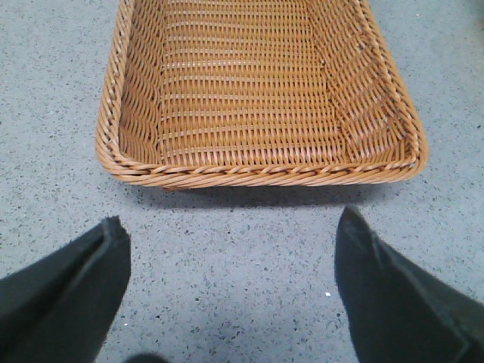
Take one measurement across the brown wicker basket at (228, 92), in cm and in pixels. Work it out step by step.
Actual size ≈ 23.9 cm
Edges: (102, 94), (407, 94)
Apparent size = 407 - 102 = 305 px
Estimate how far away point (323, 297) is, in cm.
27.6
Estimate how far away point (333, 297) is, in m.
0.276
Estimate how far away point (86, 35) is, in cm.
41.1
